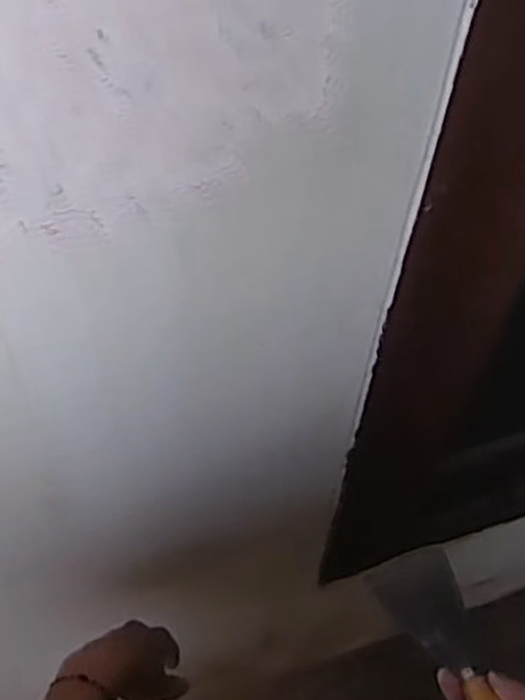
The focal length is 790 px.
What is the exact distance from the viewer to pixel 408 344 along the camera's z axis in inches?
23.43

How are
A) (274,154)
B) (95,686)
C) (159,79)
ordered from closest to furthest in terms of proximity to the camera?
1. (159,79)
2. (274,154)
3. (95,686)

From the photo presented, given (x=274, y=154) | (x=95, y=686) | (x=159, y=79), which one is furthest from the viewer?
(x=95, y=686)

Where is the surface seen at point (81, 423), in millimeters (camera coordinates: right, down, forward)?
(-122, 50, 522)

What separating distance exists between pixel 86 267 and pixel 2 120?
0.343 feet

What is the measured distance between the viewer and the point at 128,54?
33.2cm

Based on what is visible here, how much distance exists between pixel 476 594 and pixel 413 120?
1358 mm

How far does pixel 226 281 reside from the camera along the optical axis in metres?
0.473

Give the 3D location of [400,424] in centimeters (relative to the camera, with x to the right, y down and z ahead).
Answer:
(12.4, 6.8, 71.5)

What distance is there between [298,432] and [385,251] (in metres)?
0.228

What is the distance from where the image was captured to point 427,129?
1.415 feet

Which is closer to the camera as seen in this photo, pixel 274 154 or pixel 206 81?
pixel 206 81

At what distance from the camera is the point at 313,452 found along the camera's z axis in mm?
727

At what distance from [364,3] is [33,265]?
0.666ft

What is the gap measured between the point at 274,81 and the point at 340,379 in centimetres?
29.9

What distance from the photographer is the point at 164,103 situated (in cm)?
35.8

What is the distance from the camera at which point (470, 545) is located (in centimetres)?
160.2

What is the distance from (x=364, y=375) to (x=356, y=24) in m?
0.319

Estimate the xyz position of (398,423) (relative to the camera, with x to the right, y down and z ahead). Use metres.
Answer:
(0.123, 0.067, 0.713)

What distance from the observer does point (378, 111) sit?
406mm

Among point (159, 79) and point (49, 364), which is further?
point (49, 364)

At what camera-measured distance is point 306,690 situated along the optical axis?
142.2 cm

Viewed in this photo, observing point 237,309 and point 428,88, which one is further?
point 237,309
